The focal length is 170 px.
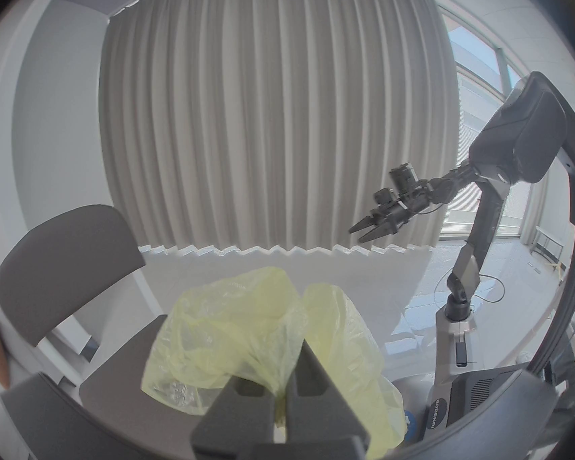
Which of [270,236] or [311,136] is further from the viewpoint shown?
[270,236]

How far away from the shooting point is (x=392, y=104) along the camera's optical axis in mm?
1045

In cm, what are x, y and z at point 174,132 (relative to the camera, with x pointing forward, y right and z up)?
(114.7, -91.4, 81.8)

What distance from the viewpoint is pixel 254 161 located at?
4.243ft

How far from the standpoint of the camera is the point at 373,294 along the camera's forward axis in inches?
42.44

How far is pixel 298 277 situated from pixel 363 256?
0.655 metres

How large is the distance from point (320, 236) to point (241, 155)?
0.953 m

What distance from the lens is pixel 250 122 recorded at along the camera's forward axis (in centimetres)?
117.8

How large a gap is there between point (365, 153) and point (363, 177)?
19.0 cm

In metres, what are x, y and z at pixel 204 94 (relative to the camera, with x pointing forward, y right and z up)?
(1.035, -0.606, 1.038)

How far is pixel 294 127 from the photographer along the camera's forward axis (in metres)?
1.184

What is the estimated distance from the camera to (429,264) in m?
1.333

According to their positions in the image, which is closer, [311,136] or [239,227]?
[311,136]

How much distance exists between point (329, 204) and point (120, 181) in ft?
6.664

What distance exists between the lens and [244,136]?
48.88 inches

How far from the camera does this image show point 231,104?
3.562ft

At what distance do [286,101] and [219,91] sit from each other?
51.6 centimetres

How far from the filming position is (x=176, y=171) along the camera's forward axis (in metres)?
1.307

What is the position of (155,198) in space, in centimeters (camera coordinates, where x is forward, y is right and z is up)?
(134.6, -122.6, 30.5)

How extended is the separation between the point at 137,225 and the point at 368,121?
7.735 ft
